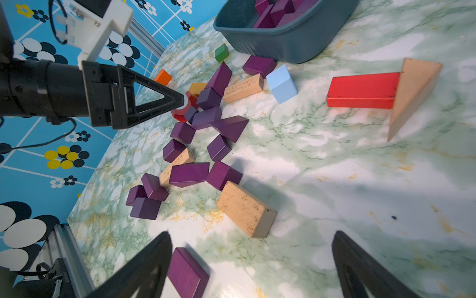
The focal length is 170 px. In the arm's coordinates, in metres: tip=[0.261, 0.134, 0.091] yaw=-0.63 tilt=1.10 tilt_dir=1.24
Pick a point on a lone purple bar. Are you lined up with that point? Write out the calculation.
Lone purple bar: pixel (186, 273)
Going straight down, the gripper lands at: (292, 247)
Gap right in the picture ≈ -0.120 m
Gap up in the picture ≈ -0.023 m
Picture right, in the arm's axes = (cos(yaw), sin(yaw)) = (cos(-0.63), sin(-0.63)) = (0.808, -0.589)
Picture up, in the arm's axes = (-sin(yaw), cos(yaw)) = (0.589, 0.808)
Move = gap right · picture right + gap up · picture up = -0.120 · (0.808, -0.589) + (-0.023) · (0.589, 0.808) = (-0.111, 0.052) m
Goal = tip + move = (0.261, 0.134) + (-0.111, 0.052) = (0.150, 0.186) m
Length of the move = √((-0.111)² + 0.052²) = 0.123 m
Lined up (within 0.02 m)? 0.123 ≥ 0.02, so no
